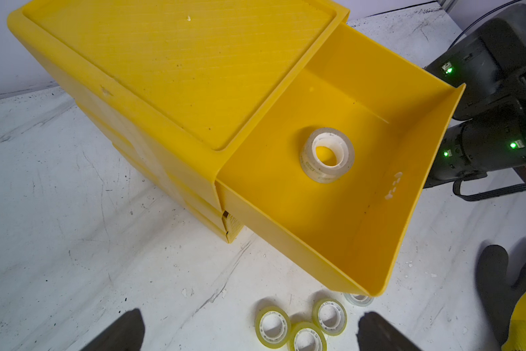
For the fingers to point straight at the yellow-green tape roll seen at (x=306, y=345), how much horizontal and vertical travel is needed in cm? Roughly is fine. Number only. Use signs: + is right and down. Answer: 7, 21
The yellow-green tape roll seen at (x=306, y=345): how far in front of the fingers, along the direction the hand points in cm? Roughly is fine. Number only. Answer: 12
